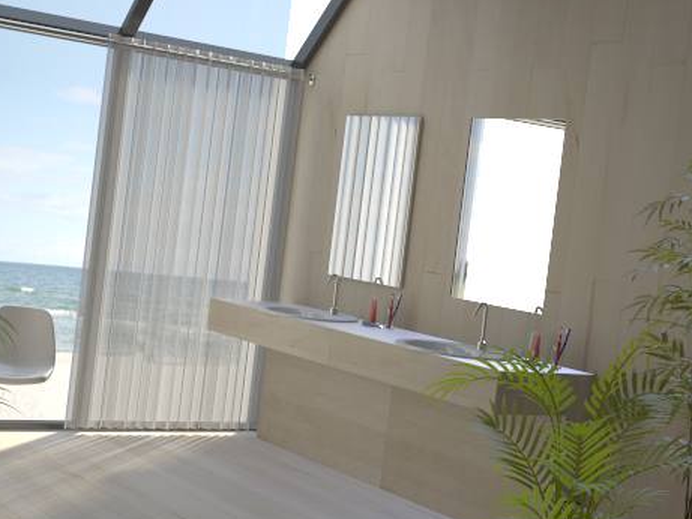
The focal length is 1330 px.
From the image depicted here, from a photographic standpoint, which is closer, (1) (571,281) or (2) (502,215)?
(1) (571,281)

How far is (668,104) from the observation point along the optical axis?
5.36 metres

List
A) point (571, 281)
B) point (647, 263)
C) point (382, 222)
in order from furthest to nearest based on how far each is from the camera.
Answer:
point (382, 222)
point (571, 281)
point (647, 263)

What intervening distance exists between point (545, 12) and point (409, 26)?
3.38ft

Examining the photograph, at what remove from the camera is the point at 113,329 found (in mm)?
7098

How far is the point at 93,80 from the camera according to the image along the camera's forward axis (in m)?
17.0

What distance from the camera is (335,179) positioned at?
7302mm

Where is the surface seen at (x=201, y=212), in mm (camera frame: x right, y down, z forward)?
(-787, -259, 7250)

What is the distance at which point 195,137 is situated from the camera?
7213 mm

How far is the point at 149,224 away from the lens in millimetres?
7076

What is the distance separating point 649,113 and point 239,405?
3.12 meters

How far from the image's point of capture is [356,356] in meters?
6.09

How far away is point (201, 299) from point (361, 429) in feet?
4.07

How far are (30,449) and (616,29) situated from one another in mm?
3392

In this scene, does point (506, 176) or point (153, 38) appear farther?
point (153, 38)

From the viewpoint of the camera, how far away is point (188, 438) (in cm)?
724

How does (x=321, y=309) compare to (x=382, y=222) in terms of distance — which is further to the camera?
(x=321, y=309)

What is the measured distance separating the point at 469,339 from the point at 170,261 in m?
1.83

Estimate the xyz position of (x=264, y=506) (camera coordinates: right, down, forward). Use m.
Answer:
(-0.36, 1.09, 5.86)

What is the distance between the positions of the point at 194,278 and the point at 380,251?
1.09 metres

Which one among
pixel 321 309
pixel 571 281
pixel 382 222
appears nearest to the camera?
pixel 571 281

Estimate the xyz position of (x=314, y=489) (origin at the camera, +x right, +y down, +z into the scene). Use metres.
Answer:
(-0.15, 1.09, 6.33)

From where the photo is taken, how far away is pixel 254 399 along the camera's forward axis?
24.9 ft
